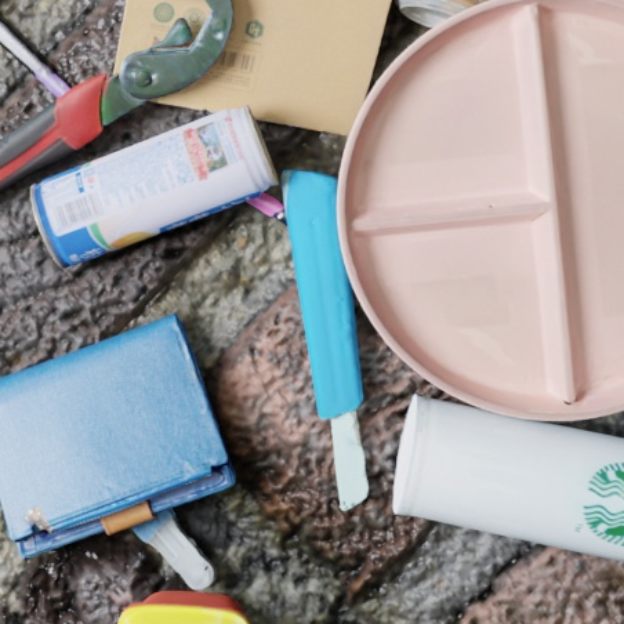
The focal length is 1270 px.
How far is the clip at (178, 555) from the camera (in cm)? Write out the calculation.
Opposite edges: (152, 519), (202, 590)
Actual size: about 5.0 cm
Size in pixels = sqrt((202 - 152)^2 + (590 - 519)^2) = 87 px
Distance = focal length * actual size / size in pixels = 1270 * 5.0 / 87 = 73.0 cm
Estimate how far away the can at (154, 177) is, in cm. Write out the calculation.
Opposite edges: (39, 232), (263, 143)
Actual size: about 13.8 cm
Size in pixels = sqrt((263 - 39)^2 + (232 - 143)^2) = 241 px
Distance = focal length * actual size / size in pixels = 1270 * 13.8 / 241 = 72.7 cm
